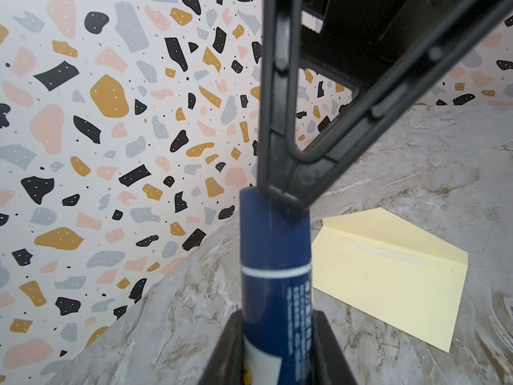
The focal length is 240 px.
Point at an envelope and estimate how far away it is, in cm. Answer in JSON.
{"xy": [386, 267], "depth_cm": 34.7}
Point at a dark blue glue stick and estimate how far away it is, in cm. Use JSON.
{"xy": [275, 329], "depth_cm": 7.0}
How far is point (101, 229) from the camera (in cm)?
46.6
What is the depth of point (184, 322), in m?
0.421
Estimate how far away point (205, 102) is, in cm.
53.1
